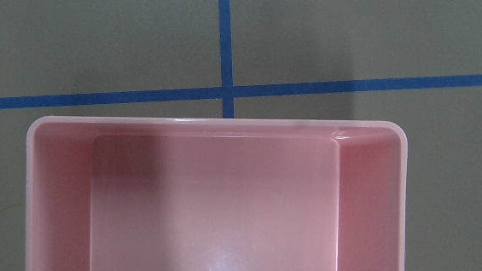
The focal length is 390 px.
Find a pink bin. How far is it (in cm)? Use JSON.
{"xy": [188, 233], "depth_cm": 35.1}
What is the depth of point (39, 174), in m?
0.263
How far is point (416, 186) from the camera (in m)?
0.350
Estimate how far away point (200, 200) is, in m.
0.351
